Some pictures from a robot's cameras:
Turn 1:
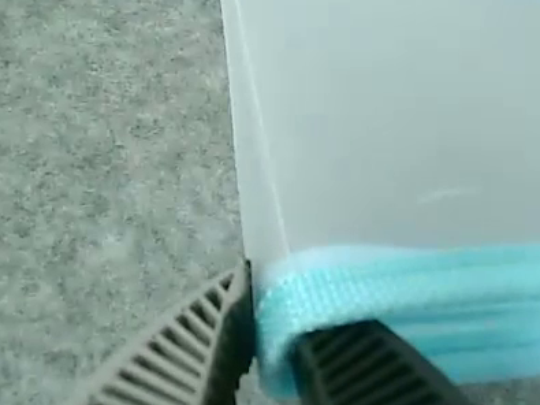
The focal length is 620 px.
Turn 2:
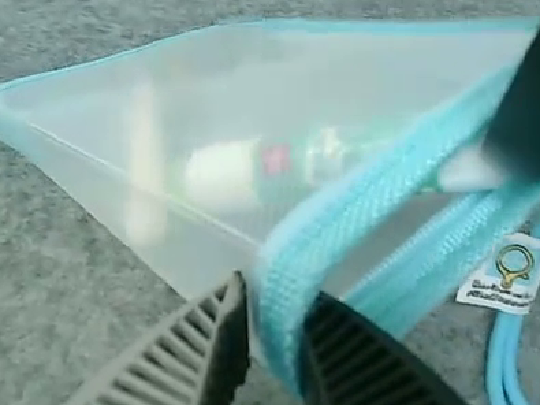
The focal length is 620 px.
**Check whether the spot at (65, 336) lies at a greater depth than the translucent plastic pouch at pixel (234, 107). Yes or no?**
no

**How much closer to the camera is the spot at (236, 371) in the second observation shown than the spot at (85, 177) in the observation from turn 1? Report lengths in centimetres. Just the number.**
7.9

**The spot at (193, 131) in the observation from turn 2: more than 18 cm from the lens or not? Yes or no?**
yes

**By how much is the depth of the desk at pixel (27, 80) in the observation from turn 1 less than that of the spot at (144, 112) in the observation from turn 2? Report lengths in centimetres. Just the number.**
5.8

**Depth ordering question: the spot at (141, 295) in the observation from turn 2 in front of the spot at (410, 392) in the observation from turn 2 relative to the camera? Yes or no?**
no

